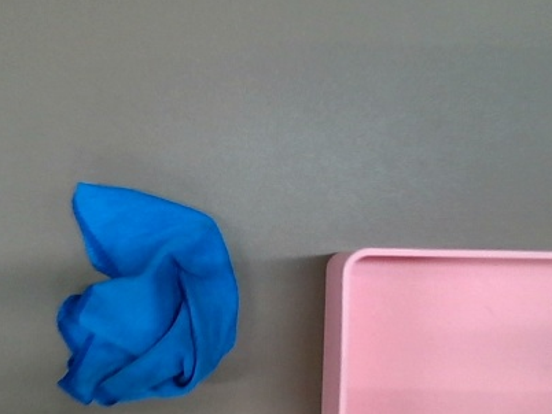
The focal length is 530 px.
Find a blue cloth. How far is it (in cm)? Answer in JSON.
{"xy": [150, 331], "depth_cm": 36.4}
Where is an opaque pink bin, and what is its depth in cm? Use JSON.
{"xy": [497, 379], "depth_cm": 40.2}
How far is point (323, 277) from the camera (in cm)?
39.8
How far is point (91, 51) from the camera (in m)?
0.377
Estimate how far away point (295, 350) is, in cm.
40.4
